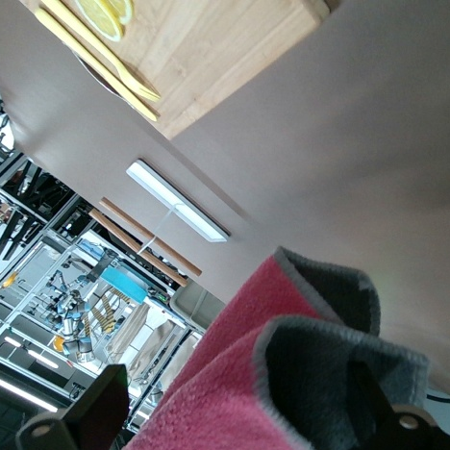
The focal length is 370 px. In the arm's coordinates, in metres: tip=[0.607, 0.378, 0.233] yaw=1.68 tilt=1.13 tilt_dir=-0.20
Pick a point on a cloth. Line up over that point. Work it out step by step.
Cloth: pixel (260, 393)
Going straight down, the gripper lands at: (275, 310)
Offset right in the picture: about 0.015 m (measured in the arm's xy plane; from this camera angle, the point appears left of the landing spot)
Offset up in the picture: about 0.041 m (measured in the arm's xy plane; from this camera angle, the point appears below the landing spot)
Picture right, in the arm's axes = (cos(yaw), sin(yaw)) = (cos(1.68), sin(1.68)) = (-0.109, 0.994)
Picture up, in the arm's axes = (-sin(yaw), cos(yaw)) = (-0.994, -0.109)
Move = offset right * picture right + offset up * picture up = 0.015 * (-0.109, 0.994) + 0.041 * (-0.994, -0.109) = (-0.042, 0.010) m
Target = tip + move = (0.607, 0.378) + (-0.042, 0.010) = (0.565, 0.388) m
Length of the move = sqrt((-0.042)^2 + 0.010^2) = 0.043 m
Lined up before moving (within 0.02 m)? 0.043 >= 0.02, so no
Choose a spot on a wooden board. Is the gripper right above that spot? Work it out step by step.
Wooden board: pixel (196, 50)
Going straight down, the gripper lands at: (275, 310)
Offset right in the picture: about -0.193 m
Offset up in the picture: about -0.069 m (measured in the arm's xy plane; from this camera angle, the point appears above the landing spot)
Picture right, in the arm's axes = (cos(yaw), sin(yaw)) = (cos(1.68), sin(1.68)) = (-0.109, 0.994)
Picture up, in the arm's axes = (-sin(yaw), cos(yaw)) = (-0.994, -0.109)
Move = offset right * picture right + offset up * picture up = -0.193 * (-0.109, 0.994) + (-0.069) * (-0.994, -0.109) = (0.090, -0.184) m
Target = tip + move = (0.607, 0.378) + (0.090, -0.184) = (0.697, 0.194) m
Length of the move = sqrt(0.090^2 + (-0.184)^2) = 0.205 m
Lined up (within 0.02 m)? 0.205 >= 0.02, so no
